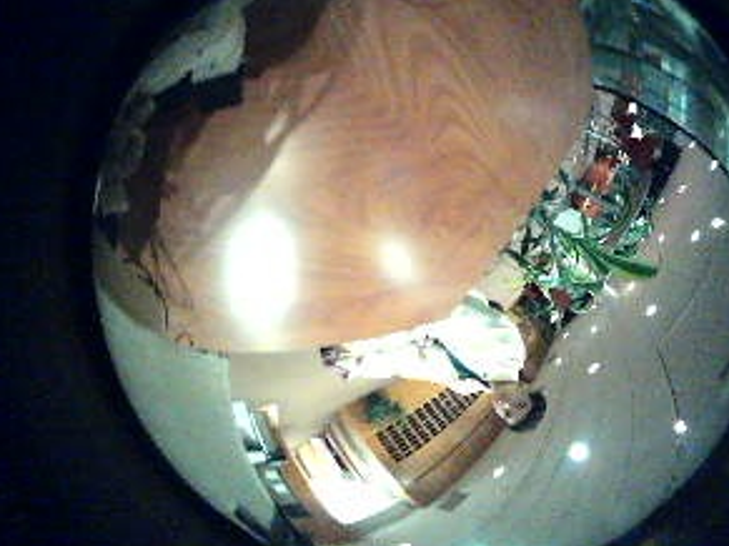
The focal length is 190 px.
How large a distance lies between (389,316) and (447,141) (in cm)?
22.2

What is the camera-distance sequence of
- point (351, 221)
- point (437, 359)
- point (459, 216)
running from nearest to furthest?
point (351, 221), point (459, 216), point (437, 359)

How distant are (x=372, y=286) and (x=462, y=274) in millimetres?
165

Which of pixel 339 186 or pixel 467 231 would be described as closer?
pixel 339 186

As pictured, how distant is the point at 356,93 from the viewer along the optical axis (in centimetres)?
7.6

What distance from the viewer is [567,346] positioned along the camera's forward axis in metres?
3.220

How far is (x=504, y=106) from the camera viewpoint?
0.092 m

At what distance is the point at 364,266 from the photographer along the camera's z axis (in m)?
0.174

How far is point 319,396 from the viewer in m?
2.781

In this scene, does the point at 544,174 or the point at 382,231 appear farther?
the point at 544,174

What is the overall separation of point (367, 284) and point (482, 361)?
0.656m

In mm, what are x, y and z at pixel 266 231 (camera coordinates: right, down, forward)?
(-63, -24, 118)

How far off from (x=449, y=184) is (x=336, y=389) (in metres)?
3.347

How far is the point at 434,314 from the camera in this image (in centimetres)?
33.5

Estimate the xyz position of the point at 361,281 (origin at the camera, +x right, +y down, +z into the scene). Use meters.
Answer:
(-0.003, 0.008, 0.187)

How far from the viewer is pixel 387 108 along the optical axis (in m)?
0.086

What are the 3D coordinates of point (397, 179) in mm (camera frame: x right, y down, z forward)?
(20, -67, 123)

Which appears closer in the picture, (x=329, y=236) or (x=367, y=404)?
(x=329, y=236)

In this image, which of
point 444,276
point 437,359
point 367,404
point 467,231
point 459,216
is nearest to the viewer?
point 459,216

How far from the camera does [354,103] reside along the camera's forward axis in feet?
0.263

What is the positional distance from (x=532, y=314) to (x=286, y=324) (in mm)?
7270

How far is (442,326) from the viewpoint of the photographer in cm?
63.0

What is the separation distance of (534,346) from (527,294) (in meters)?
1.906
